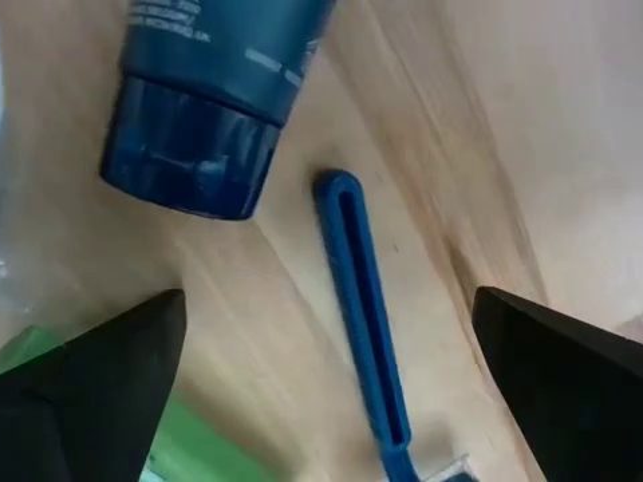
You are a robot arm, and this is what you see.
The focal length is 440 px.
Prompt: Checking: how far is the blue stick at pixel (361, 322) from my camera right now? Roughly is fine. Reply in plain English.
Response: It's roughly 0.12m from the lens.

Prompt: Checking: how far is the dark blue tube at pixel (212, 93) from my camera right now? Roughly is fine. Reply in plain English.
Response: It's roughly 0.07m from the lens.

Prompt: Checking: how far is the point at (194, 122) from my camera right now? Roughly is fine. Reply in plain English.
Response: It's roughly 0.07m from the lens.

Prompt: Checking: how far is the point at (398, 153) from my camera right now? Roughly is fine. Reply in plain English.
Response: It's roughly 0.10m from the lens.

